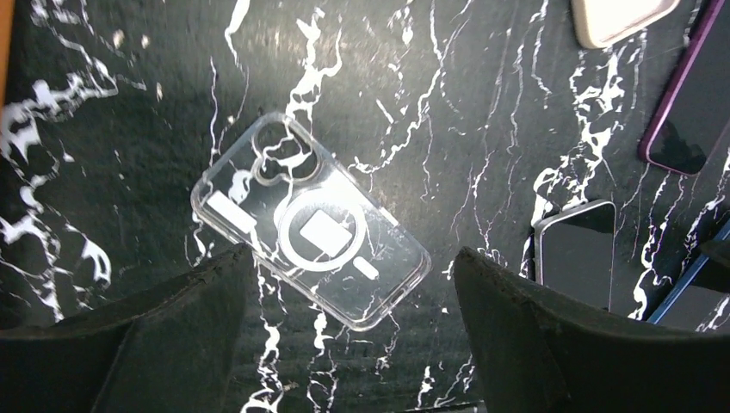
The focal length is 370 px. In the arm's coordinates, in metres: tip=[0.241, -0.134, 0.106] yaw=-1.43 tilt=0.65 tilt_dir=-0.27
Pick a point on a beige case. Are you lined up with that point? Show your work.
Beige case: pixel (609, 19)
Spot straight below the gripper: (312, 200)
Error right in the image ~ 0.199 m
Error up in the image ~ 0.112 m
Image right, in the arm's axes = (cos(yaw), sin(yaw)) = (cos(-1.43), sin(-1.43)) = (0.140, -0.990)
Image up, in the arm's axes = (-sin(yaw), cos(yaw)) = (0.990, 0.140)
Move = error right * image right + error up * image up = 0.199 * (0.140, -0.990) + 0.112 * (0.990, 0.140) = (0.139, -0.181) m
Goal = tip + move = (0.241, -0.134) + (0.139, -0.181) = (0.380, -0.315) m
Distance to move = sqrt(0.139**2 + (-0.181)**2) = 0.228 m
Lined up (within 0.02 m)? 0.228 >= 0.02, so no
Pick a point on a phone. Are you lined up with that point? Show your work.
Phone: pixel (688, 126)
Spot straight below the gripper: (312, 200)
Error right in the image ~ 0.299 m
Error up in the image ~ 0.041 m
Image right, in the arm's axes = (cos(yaw), sin(yaw)) = (cos(-1.43), sin(-1.43)) = (0.140, -0.990)
Image up, in the arm's axes = (-sin(yaw), cos(yaw)) = (0.990, 0.140)
Move = error right * image right + error up * image up = 0.299 * (0.140, -0.990) + 0.041 * (0.990, 0.140) = (0.082, -0.290) m
Goal = tip + move = (0.241, -0.134) + (0.082, -0.290) = (0.323, -0.424) m
Distance to move = sqrt(0.082**2 + (-0.290)**2) = 0.301 m
Lined up (within 0.02 m)? 0.301 >= 0.02, so no
